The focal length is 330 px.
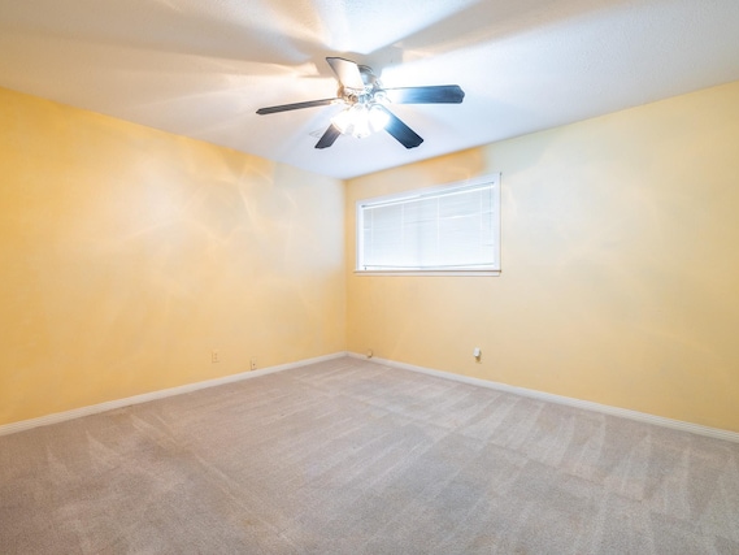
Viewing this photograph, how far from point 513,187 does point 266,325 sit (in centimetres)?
304

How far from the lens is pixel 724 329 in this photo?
240 cm

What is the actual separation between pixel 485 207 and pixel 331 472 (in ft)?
9.35

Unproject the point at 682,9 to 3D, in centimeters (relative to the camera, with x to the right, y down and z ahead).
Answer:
(155, -133, 169)

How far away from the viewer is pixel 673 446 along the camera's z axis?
7.49 feet

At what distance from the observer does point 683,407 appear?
2.52 m

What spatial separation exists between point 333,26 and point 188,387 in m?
3.24

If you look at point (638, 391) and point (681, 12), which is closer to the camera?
point (681, 12)

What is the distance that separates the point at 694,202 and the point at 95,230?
4651mm

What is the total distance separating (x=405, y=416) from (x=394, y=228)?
7.86 feet

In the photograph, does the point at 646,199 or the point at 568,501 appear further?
the point at 646,199

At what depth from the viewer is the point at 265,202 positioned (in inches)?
151

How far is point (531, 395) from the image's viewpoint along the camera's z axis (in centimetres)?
316

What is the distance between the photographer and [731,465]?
6.74 feet

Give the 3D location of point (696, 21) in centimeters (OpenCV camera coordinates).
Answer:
(169, -133, 176)

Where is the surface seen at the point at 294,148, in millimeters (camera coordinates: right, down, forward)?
(-803, -1361, 3488)

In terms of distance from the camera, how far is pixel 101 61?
2.03 m

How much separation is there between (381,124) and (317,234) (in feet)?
7.45

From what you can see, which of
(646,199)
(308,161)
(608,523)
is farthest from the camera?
(308,161)

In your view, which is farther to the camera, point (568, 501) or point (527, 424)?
point (527, 424)

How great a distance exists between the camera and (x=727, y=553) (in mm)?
1421

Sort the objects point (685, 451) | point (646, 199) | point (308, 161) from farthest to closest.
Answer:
point (308, 161) > point (646, 199) > point (685, 451)

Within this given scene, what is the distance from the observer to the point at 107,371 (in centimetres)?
275
